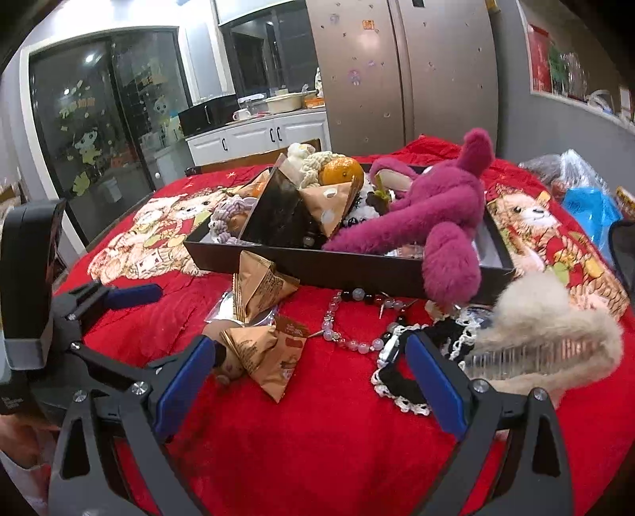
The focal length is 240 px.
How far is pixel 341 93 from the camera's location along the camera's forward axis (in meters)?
0.974

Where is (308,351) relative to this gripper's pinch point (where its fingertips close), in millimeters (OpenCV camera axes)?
(-3, 24, 37)

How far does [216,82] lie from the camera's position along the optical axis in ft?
5.538

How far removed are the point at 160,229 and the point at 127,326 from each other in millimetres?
223

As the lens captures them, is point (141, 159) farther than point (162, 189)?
Yes

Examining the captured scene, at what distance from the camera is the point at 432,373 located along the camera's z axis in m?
0.083

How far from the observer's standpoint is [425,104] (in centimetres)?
87.9

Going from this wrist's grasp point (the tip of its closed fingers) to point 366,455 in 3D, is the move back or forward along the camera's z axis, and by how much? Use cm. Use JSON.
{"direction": "back", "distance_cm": 2.6}

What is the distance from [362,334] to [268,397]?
8.0 centimetres

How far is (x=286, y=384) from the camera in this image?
0.141m

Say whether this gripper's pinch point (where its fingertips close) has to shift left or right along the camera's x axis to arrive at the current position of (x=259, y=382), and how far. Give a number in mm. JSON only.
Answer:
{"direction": "left", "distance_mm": 33}

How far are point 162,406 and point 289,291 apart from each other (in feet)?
0.498

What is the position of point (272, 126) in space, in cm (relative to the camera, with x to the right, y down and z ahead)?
(-27.9, -102.0, 155.9)

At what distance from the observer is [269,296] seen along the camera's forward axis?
192 mm

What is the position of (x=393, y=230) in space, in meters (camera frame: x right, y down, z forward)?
(0.059, -0.025, 0.164)

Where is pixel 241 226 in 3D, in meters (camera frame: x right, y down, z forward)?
(-0.072, -0.041, 0.246)

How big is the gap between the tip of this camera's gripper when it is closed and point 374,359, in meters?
0.054

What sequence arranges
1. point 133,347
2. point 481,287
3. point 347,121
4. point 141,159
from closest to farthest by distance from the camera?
point 481,287 → point 133,347 → point 347,121 → point 141,159

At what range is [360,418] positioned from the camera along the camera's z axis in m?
0.122

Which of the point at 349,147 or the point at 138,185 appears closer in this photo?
the point at 349,147

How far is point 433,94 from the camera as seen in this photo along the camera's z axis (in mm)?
828

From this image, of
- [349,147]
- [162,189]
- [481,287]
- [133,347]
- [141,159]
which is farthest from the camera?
[141,159]

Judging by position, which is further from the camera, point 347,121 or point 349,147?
point 349,147

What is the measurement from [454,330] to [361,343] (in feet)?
0.211

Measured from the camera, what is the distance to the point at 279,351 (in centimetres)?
13.5

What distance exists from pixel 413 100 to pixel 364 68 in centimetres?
27.8

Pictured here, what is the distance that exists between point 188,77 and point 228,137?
97.2 centimetres
